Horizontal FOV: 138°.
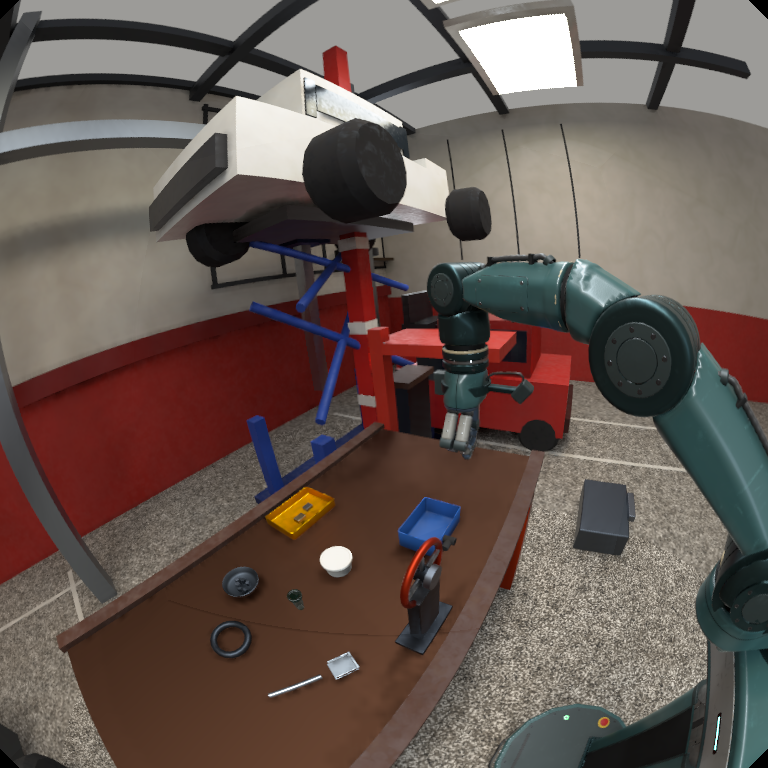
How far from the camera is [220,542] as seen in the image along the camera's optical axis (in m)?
0.890

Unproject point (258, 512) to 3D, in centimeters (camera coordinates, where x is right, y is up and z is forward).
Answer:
(-46.1, -47.2, 104.6)

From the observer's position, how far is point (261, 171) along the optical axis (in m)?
1.049

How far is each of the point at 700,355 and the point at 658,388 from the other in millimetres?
44

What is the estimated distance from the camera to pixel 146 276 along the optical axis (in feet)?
7.354

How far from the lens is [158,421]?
8.234 feet

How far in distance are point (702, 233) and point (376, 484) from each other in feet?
16.617

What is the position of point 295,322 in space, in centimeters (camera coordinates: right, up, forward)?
(-61.5, 42.7, 213.2)

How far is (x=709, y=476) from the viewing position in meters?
0.133

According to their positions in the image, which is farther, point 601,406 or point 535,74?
point 601,406

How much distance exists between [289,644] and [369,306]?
7.215 feet

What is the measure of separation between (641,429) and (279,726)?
377.6 cm

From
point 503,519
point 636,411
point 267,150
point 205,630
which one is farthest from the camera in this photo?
point 267,150

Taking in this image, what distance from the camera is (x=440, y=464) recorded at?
1.285m

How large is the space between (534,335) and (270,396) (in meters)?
2.969

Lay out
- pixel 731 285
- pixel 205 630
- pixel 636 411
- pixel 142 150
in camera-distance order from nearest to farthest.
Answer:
pixel 636 411, pixel 205 630, pixel 142 150, pixel 731 285

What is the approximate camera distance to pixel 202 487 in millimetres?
2621

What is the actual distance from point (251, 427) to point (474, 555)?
6.057 feet

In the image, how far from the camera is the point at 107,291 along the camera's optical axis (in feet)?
6.384

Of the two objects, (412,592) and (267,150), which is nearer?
(412,592)

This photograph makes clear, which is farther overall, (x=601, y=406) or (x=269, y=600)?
(x=601, y=406)

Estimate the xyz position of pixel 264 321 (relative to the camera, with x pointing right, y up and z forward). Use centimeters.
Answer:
(-135.2, 70.7, 339.2)

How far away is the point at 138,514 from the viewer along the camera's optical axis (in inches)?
85.44
